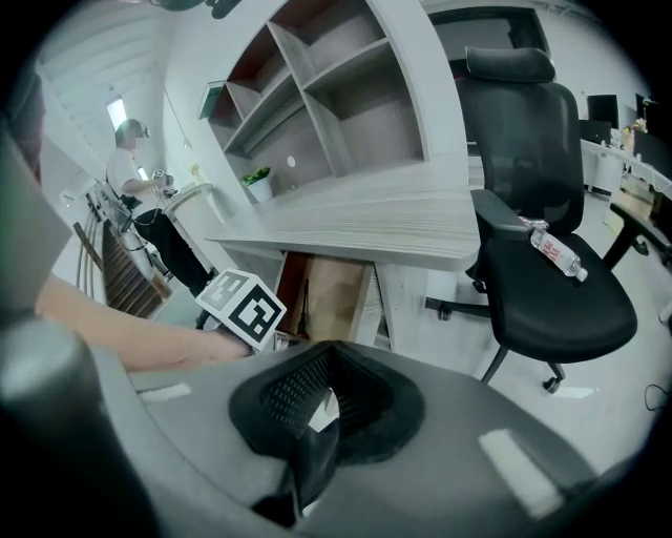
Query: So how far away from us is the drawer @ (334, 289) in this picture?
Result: 11.3 in.
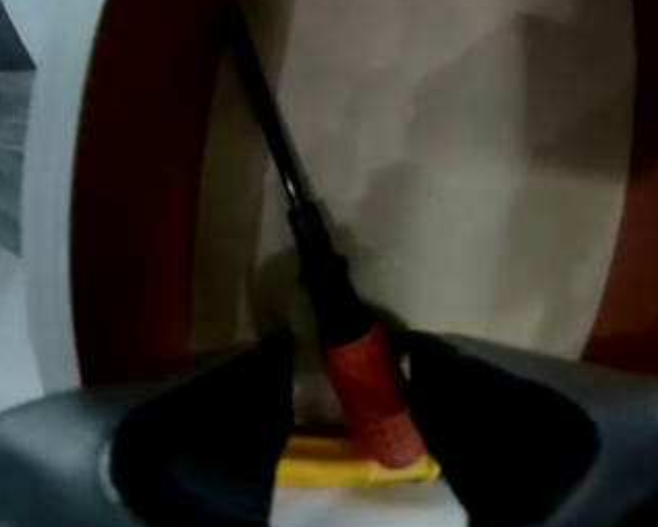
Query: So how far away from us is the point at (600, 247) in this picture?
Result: 4.3 in.
